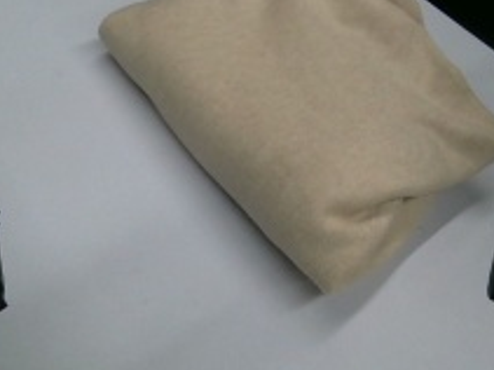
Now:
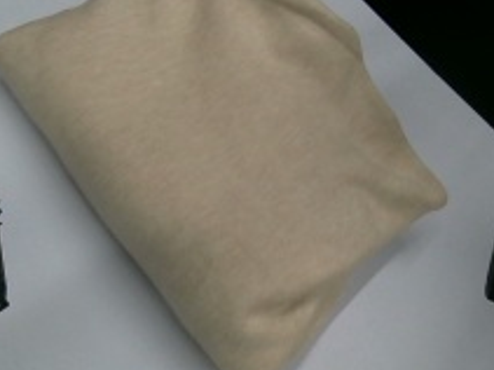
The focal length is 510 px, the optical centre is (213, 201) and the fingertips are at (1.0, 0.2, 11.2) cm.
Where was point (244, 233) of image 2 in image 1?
[320, 148]
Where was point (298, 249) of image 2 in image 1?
[370, 164]
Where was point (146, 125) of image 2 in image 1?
[231, 72]
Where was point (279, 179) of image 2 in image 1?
[350, 112]
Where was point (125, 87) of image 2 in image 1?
[211, 45]
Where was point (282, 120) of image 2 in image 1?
[350, 69]
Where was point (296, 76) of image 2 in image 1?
[362, 38]
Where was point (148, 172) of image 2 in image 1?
[233, 104]
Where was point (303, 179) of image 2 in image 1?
[371, 114]
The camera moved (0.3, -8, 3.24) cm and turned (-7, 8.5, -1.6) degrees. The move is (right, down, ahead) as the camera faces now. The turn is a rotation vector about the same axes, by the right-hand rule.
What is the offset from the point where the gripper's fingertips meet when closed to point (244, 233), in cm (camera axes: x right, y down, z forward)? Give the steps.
In image 1: (320, 148)
Lens distortion: small
With the camera's turn undone = (320, 148) rotated by (7, -8.5, 1.6) degrees = (246, 88)
Shift in y = 88 − 233 = -145 px
Pixels from centre = 88 − 201 = -113 px
Depth = (focal length × move down − pixels from centre × move ahead) / shift = (510 × (-8) − (-113) × 3.24) / (-145) = (-4080 − (-366.12)) / (-145) = -3713.88 / (-145) = 25.6 cm
Right of the camera = (x − centre x) × depth / focal length = (244 − 213) × 25.6 / 510 = 1.6 cm
Down from the camera = (y − centre y) × depth / focal length = (233 − 201) × 25.6 / 510 = 1.6 cm
Offset = (right, down, depth) − fingertips = (1.6, 1.6, 25.6) − (1.0, 0.2, 11.2) = (0.6, 1.4, 14.4) cm
If I closed now, would that point be between the fingertips? no
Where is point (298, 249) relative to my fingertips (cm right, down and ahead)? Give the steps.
In image 1: (370, 164)
Lens distortion: small
With the camera's turn undone = (370, 164) rotated by (7, -8.5, 1.6) degrees = (294, 106)
Shift in y = 106 − 249 = -143 px
Pixels from centre = 106 − 201 = -95 px
Depth = (focal length × move down − pixels from centre × move ahead) / shift = (510 × (-8) − (-95) × 3.24) / (-143) = (-4080 − (-307.8)) / (-143) = -3772.2 / (-143) = 26.4 cm
Right of the camera = (x − centre x) × depth / focal length = (298 − 213) × 26.4 / 510 = 4.4 cm
Down from the camera = (y − centre y) × depth / focal length = (249 − 201) × 26.4 / 510 = 2.5 cm
Offset = (right, down, depth) − fingertips = (4.4, 2.5, 26.4) − (1.0, 0.2, 11.2) = (3.4, 2.3, 15.2) cm
If I closed now, would that point be between the fingertips? no
